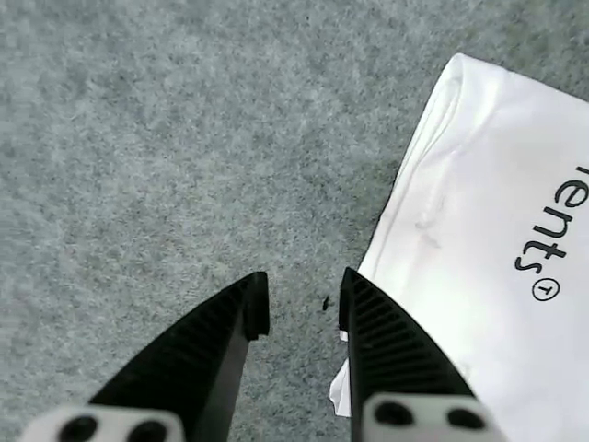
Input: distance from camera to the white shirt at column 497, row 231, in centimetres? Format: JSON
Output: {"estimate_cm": 17.6}
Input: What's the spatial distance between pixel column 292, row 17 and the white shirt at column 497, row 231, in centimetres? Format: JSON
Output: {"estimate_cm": 11.9}
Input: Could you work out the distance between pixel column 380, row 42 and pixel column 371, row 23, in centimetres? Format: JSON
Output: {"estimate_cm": 0.8}
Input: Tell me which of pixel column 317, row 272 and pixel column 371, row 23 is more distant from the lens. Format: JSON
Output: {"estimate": "pixel column 317, row 272"}
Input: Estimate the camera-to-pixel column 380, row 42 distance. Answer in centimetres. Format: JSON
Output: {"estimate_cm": 15.5}
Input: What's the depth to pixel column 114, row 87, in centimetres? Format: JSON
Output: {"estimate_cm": 16.2}
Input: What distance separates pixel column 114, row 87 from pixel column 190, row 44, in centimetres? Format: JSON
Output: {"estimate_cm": 3.4}
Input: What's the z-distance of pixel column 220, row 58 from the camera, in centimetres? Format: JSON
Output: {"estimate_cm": 15.8}
